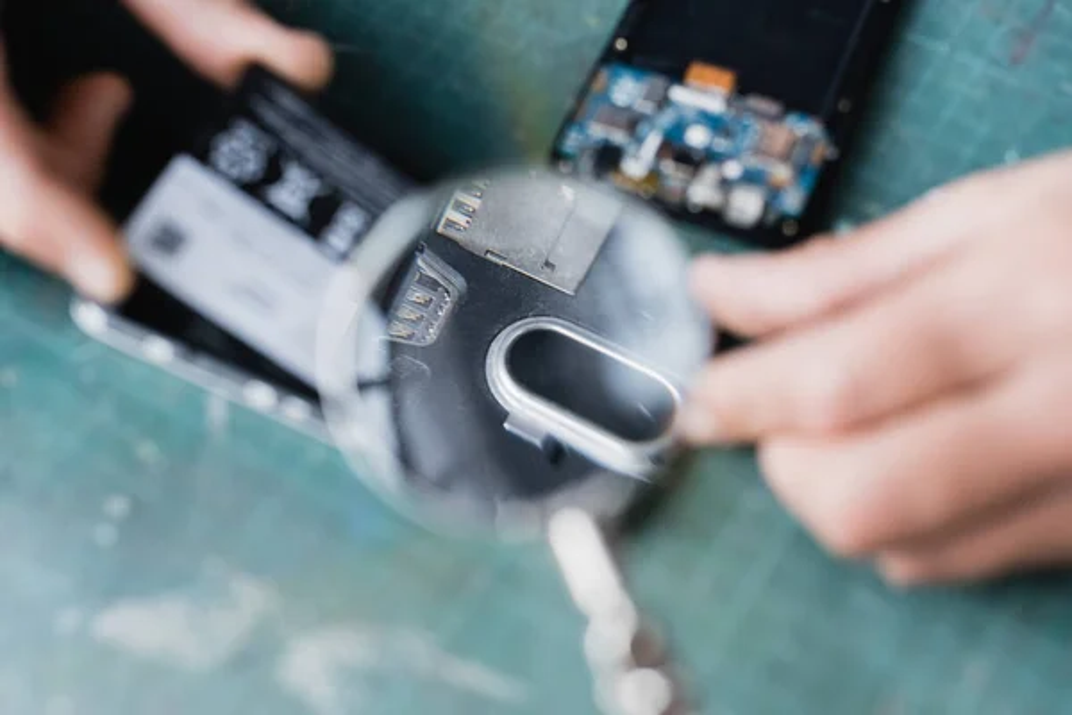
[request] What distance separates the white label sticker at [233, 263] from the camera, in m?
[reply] From where the picture was taken, the white label sticker at [233, 263] is about 0.363 meters away.
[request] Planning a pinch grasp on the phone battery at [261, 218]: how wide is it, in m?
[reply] The estimated width of the phone battery at [261, 218] is 0.052 meters.
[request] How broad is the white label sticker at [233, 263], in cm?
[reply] The white label sticker at [233, 263] measures 3.1 centimeters across.
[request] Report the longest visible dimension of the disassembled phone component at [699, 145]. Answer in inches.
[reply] In real life, the disassembled phone component at [699, 145] is about 2.2 inches long.
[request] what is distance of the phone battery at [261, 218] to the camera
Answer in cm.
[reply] Relative to the camera, the phone battery at [261, 218] sits at a depth of 36.3 centimeters.
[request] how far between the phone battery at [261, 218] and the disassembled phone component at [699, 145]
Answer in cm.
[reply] The straight-line distance between the phone battery at [261, 218] and the disassembled phone component at [699, 145] is 9.7 centimeters.
